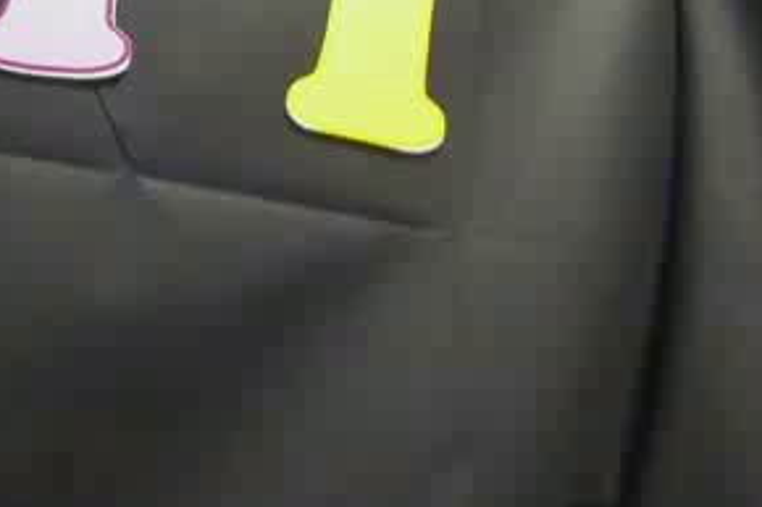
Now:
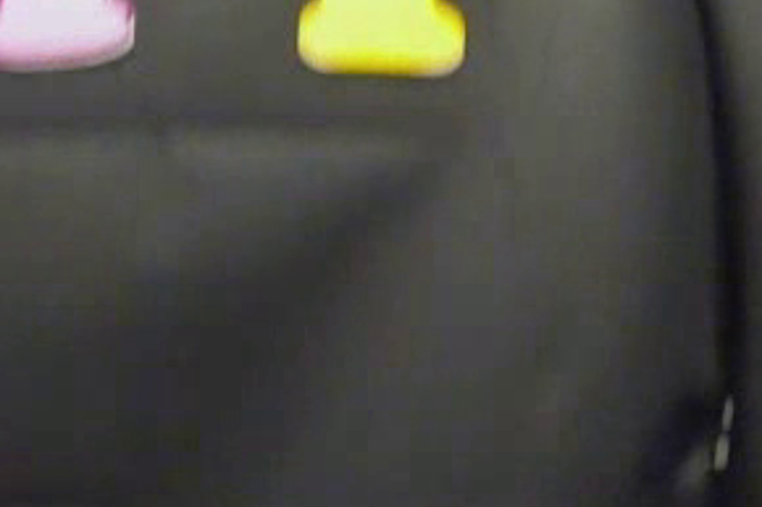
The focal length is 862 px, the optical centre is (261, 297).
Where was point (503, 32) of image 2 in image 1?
[483, 129]
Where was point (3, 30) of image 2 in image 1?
[1, 34]
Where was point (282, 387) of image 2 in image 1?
[199, 436]
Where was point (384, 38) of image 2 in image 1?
[369, 113]
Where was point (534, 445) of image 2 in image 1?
out of view
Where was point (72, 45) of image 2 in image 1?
[65, 62]
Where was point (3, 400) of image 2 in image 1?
out of view
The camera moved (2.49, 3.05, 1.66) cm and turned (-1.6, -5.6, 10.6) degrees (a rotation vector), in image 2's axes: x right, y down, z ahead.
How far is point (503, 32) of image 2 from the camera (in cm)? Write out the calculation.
In image 1: (483, 129)
Lens distortion: too large to triangulate
Estimated depth ≈ 77.5 cm
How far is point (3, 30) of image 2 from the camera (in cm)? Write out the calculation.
In image 1: (1, 34)
Lens distortion: too large to triangulate
Estimated depth ≈ 72.9 cm
